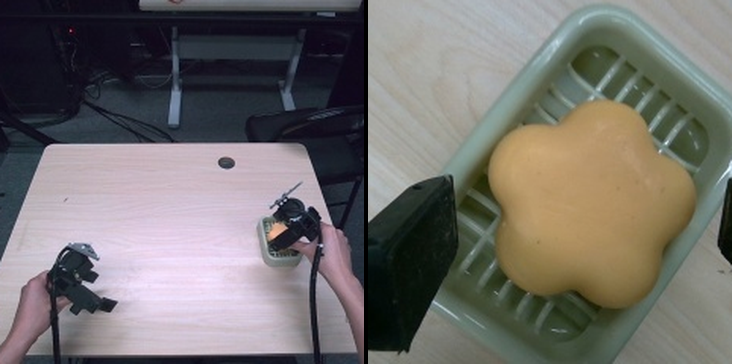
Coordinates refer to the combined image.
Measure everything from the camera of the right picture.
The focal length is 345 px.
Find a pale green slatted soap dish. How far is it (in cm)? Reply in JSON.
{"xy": [712, 116], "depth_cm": 13.1}
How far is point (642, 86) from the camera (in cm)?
13.8
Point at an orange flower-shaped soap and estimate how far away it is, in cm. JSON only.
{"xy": [592, 201], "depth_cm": 10.4}
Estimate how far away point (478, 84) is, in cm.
14.6
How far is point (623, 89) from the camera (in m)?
0.138
